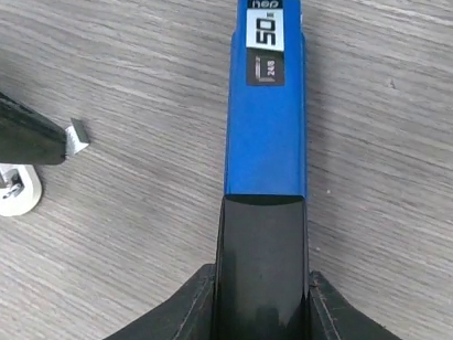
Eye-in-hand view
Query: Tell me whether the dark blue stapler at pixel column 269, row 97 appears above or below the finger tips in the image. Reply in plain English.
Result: In the image, the dark blue stapler at pixel column 269, row 97 is above the finger tips.
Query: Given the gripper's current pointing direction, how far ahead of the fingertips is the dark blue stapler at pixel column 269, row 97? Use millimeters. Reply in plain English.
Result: Around 41 millimetres forward.
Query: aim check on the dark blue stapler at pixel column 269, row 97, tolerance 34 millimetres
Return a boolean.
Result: false
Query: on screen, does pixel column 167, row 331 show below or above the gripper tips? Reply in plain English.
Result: In the photo, pixel column 167, row 331 is below the gripper tips.
